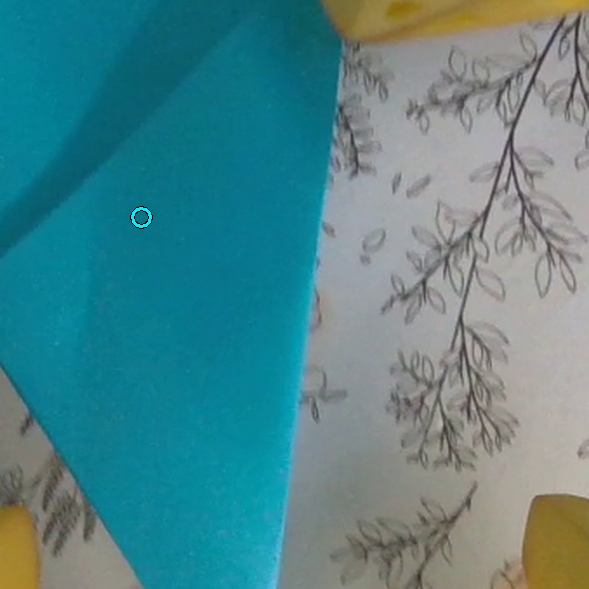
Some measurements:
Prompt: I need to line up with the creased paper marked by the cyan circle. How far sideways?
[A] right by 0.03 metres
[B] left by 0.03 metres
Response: B

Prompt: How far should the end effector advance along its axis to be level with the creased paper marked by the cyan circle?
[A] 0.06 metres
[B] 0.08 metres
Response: A

